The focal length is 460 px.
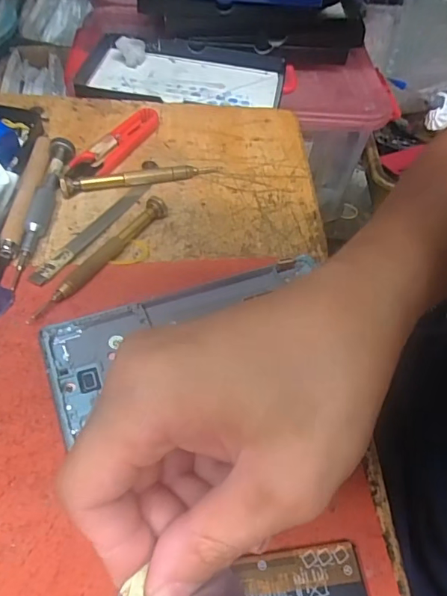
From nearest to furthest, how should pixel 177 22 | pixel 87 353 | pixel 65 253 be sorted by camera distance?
1. pixel 87 353
2. pixel 65 253
3. pixel 177 22

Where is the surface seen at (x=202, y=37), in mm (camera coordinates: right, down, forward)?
(-20, -249, 458)

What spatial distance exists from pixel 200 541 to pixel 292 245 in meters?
0.198

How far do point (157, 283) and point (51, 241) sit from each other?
0.075 metres

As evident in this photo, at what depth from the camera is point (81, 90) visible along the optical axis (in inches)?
15.55

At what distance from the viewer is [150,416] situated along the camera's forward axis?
0.129 meters

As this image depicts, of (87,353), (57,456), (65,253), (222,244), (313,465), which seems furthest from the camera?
(222,244)

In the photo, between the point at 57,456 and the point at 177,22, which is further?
the point at 177,22

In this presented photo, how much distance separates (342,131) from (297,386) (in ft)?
1.259

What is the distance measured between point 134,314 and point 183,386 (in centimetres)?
11.8

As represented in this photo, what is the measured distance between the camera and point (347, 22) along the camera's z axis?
461 mm

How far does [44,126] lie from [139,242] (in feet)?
0.450

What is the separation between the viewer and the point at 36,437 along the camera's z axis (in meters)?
0.203

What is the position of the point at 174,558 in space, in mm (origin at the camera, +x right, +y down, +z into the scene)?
(-16, 85, 145)

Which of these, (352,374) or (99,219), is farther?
(99,219)

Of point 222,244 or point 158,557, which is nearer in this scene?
point 158,557

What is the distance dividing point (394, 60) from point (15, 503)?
0.641 meters

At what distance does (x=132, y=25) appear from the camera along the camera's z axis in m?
0.522

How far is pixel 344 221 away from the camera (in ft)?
1.914

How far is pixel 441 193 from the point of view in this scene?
0.214 m

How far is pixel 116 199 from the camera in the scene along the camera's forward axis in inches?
12.27

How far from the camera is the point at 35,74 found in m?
0.556

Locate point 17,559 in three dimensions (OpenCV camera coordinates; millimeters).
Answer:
(-81, 103, 172)
